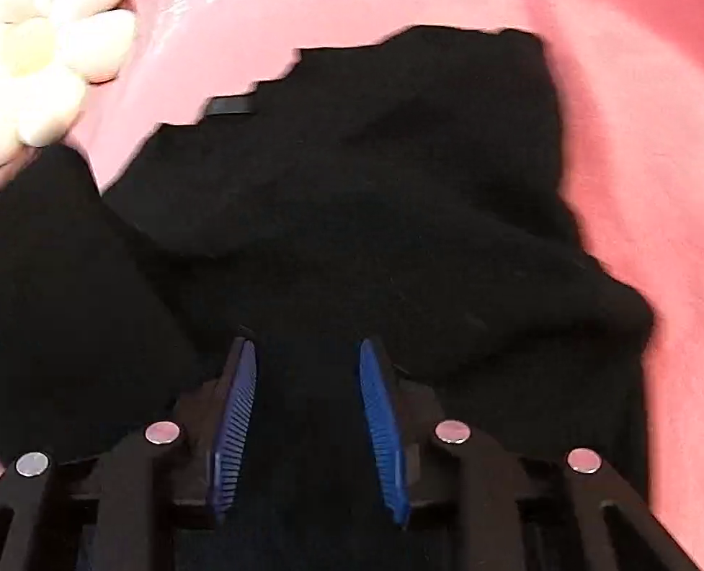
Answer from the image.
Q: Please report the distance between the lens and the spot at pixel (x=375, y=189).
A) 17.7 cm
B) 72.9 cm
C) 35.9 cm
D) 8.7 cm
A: A
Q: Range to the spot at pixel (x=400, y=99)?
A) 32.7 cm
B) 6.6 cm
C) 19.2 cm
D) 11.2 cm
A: C
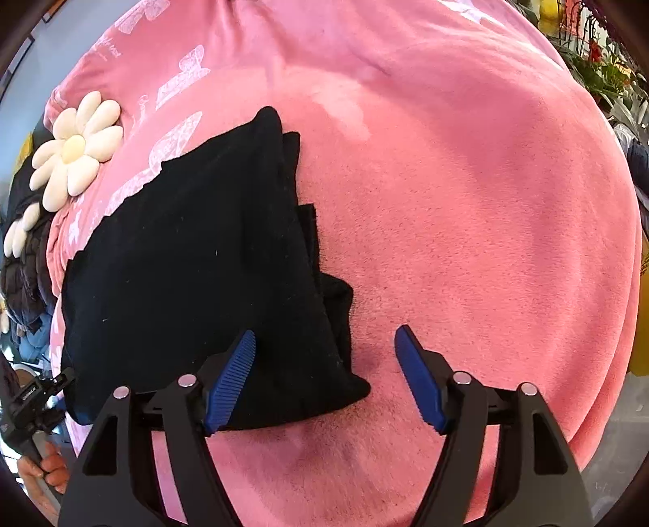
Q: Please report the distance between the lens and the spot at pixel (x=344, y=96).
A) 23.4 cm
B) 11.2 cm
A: A
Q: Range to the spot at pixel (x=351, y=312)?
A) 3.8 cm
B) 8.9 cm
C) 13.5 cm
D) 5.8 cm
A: C
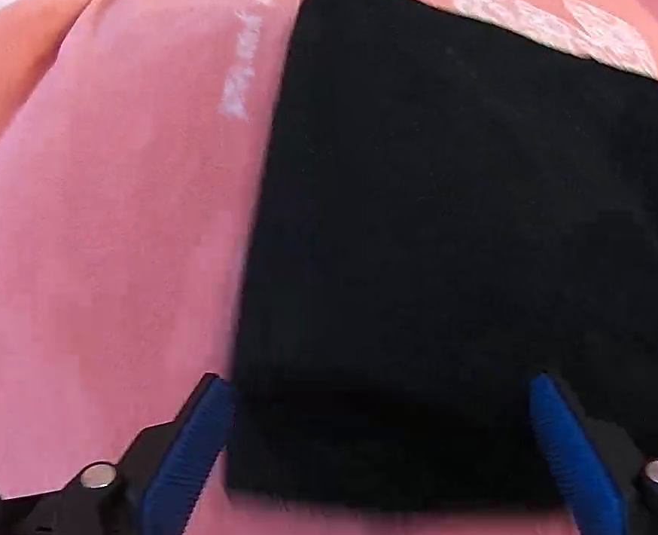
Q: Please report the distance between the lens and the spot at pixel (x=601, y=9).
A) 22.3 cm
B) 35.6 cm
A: B
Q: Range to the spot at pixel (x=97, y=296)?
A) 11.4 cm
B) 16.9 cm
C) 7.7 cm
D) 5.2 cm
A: B
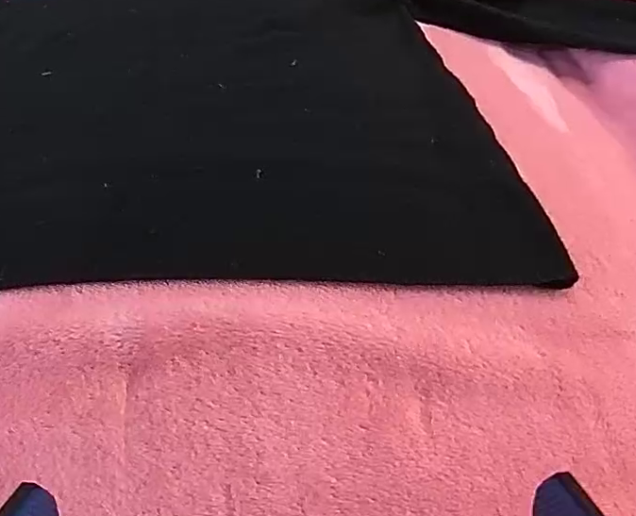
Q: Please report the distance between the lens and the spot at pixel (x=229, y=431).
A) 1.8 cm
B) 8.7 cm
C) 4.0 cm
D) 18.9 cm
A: D
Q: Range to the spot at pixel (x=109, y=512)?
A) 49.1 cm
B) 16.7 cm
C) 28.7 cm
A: B
